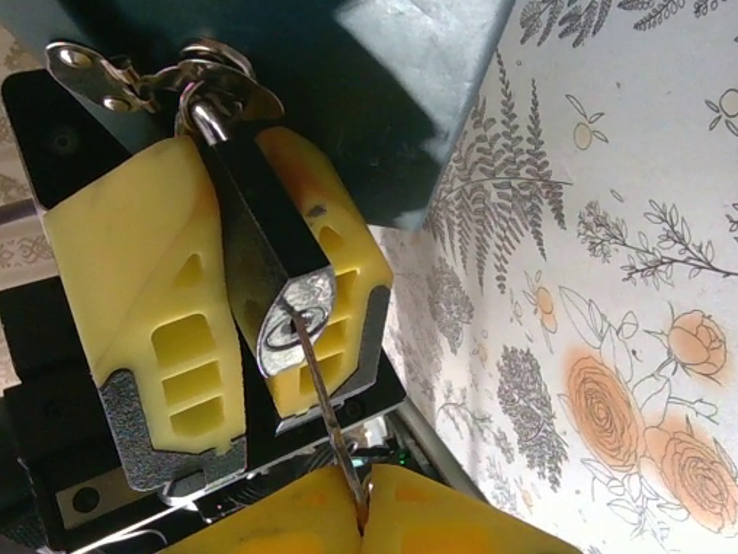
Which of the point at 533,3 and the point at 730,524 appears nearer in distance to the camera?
the point at 730,524

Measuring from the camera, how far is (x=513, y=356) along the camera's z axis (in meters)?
0.25

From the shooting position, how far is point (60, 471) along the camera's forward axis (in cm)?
14.0

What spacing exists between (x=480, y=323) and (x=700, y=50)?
0.583 feet

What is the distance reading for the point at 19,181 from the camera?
663mm

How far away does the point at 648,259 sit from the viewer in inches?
5.98

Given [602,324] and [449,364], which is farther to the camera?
[449,364]

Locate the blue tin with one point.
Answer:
(320, 19)

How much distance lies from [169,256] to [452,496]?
59mm

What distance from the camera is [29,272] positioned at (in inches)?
26.94

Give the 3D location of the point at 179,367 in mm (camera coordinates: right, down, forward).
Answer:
(-35, 17, 104)

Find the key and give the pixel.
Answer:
[327,412]

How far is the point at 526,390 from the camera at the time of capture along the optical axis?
0.809 feet

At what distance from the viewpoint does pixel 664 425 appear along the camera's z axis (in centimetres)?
16.1

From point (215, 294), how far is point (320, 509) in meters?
0.04

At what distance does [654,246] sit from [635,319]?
0.02m

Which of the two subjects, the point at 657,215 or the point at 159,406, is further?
the point at 657,215

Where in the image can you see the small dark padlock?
(247,245)

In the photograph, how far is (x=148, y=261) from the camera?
9.6 centimetres

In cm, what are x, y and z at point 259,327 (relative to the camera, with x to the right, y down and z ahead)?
(-1.8, 0.8, 9.4)
